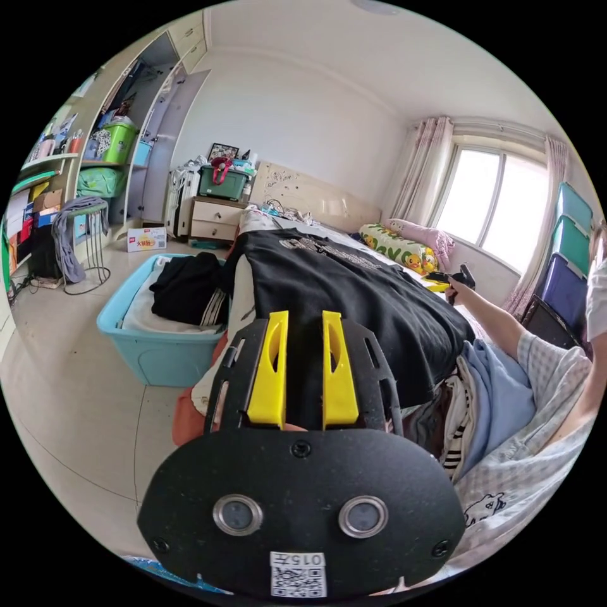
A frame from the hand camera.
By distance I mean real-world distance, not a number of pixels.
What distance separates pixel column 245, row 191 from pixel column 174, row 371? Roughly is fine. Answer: ~2.5 m
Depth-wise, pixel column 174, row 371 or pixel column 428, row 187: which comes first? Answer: pixel column 174, row 371
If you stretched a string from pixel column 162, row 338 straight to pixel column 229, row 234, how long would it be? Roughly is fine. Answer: ~2.0 m
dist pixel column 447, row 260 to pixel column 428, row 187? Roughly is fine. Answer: ~1.3 m
